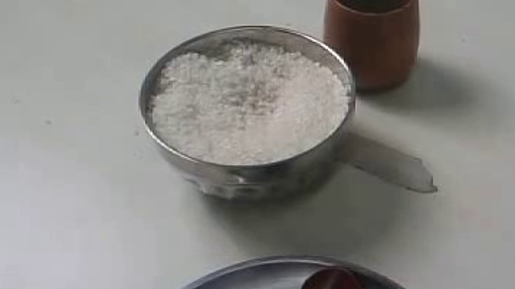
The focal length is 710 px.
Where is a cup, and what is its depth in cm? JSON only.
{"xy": [390, 15], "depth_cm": 49.8}
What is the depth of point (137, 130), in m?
0.521
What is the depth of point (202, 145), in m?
0.432
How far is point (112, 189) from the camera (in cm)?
48.1
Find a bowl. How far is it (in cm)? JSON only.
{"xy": [238, 183], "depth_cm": 42.2}
